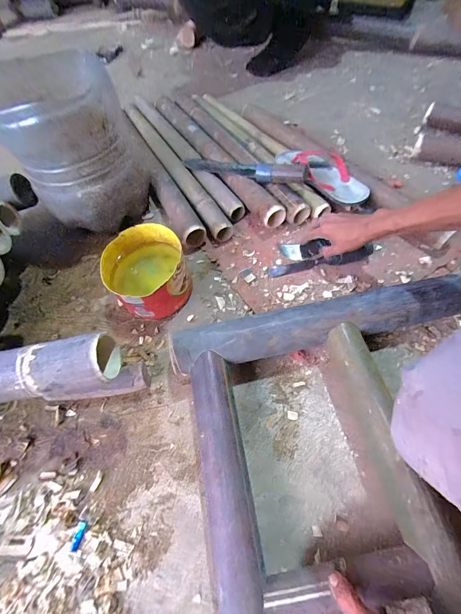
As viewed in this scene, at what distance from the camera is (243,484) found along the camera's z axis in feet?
1.226

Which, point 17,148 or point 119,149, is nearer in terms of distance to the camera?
point 17,148

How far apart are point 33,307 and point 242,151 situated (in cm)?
59.0

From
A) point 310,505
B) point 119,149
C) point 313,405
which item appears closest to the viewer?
point 310,505

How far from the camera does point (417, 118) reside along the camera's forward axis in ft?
2.506

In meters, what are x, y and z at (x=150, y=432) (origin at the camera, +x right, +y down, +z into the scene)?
(-0.127, 0.200, 0.473)

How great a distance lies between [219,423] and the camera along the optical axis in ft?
1.319

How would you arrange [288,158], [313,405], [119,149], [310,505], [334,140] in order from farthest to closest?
[334,140] > [288,158] > [119,149] > [313,405] > [310,505]

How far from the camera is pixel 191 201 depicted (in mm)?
671

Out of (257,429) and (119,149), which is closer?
(257,429)

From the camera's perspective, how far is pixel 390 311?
1.517ft

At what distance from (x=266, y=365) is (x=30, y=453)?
1.303 ft

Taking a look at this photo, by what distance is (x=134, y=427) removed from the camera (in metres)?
0.478

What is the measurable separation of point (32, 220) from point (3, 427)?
0.399 m

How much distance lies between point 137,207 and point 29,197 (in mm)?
215

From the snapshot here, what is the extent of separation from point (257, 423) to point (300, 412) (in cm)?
6.9

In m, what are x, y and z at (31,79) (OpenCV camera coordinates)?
(-0.400, -0.457, 0.598)

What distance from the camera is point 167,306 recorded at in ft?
1.786

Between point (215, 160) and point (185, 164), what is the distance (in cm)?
8.7

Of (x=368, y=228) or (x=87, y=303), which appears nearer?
(x=368, y=228)

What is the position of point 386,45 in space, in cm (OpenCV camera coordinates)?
(49.4, -83.0, 94.5)

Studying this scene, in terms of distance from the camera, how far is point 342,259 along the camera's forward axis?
58.6 cm

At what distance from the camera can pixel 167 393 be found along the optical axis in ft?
1.650
